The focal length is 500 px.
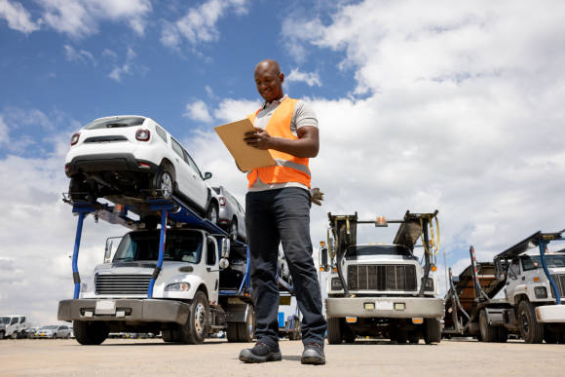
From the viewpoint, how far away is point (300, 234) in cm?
361

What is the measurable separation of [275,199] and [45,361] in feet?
6.69

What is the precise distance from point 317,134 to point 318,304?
1237 millimetres

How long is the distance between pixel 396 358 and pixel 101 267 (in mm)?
6924

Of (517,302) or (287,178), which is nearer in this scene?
(287,178)

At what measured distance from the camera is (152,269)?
9.01m

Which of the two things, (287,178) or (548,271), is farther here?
(548,271)

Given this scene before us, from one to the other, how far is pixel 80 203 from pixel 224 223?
4094mm

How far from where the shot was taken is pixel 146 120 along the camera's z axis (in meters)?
9.26

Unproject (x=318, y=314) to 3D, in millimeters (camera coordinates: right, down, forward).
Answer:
(254, 897, 3593)

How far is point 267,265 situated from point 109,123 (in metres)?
6.47

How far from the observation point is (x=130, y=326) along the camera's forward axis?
9.17 meters

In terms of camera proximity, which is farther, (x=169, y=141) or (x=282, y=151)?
(x=169, y=141)

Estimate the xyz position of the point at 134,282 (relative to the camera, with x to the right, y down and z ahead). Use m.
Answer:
(-2.63, 1.66, 8.97)

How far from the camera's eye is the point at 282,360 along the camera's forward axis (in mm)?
3638

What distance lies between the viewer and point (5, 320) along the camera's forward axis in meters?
32.2

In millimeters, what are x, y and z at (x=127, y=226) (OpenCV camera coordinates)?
(-3372, 825, 10946)

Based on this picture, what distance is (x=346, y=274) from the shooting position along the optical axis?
1048 cm

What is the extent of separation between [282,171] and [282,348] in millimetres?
4342

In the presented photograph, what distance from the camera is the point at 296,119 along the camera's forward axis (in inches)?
151

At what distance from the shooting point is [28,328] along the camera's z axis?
34594 millimetres

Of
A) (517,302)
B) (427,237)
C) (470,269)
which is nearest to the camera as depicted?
(427,237)

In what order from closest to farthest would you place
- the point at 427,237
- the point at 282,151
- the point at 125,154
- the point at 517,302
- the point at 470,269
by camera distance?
the point at 282,151 < the point at 125,154 < the point at 427,237 < the point at 517,302 < the point at 470,269
